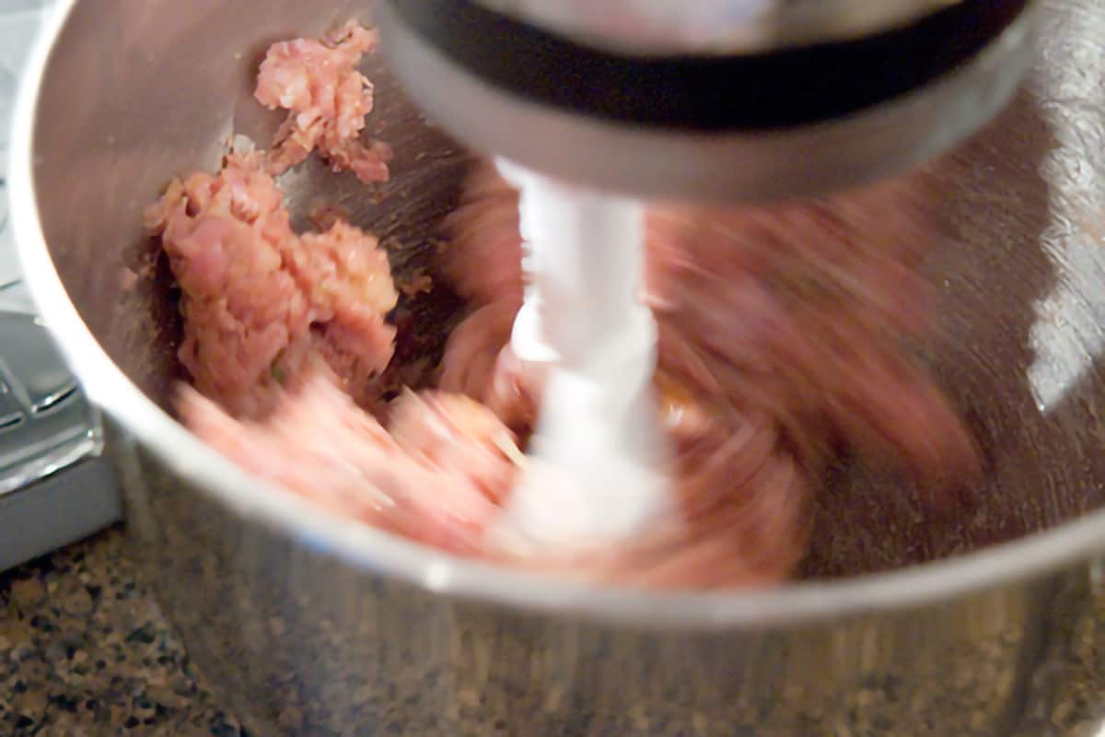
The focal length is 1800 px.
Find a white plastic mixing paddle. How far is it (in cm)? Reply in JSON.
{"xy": [586, 371], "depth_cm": 38.4}
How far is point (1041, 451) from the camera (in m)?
0.473
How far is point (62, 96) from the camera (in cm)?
35.0
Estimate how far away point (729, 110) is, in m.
0.286
